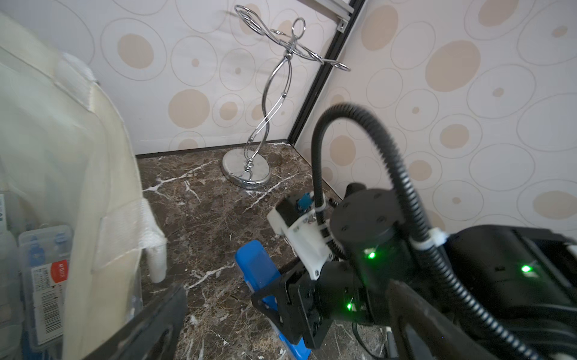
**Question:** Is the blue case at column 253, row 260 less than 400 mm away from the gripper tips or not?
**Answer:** yes

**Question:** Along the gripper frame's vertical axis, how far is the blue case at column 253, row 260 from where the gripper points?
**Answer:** 143 mm down

